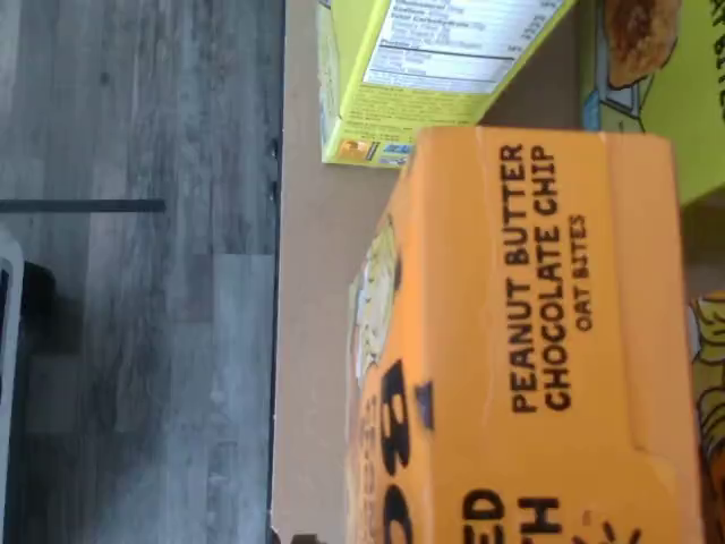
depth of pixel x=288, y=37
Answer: 28.2cm
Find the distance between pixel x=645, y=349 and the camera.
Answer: 11.2cm
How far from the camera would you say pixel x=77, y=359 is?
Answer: 93.5cm
